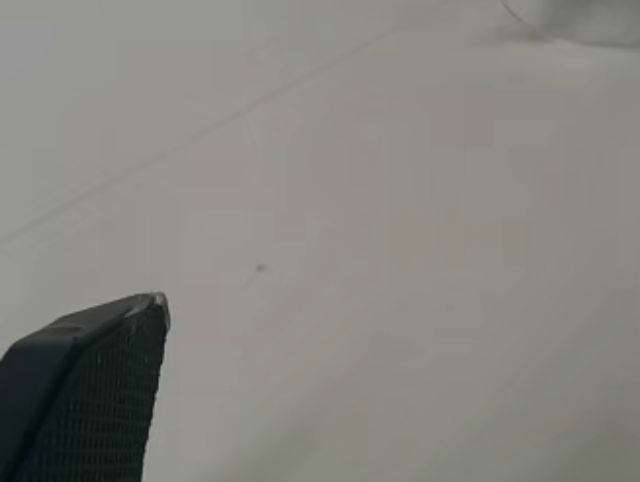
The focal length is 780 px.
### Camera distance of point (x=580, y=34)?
30.5cm.

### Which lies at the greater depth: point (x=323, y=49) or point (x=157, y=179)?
Point (x=323, y=49).

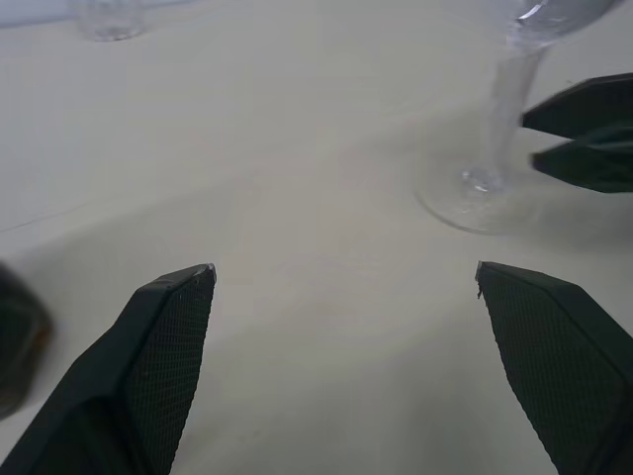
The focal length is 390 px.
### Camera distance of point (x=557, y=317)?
7.1cm.

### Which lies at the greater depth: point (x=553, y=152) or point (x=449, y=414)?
Point (x=553, y=152).

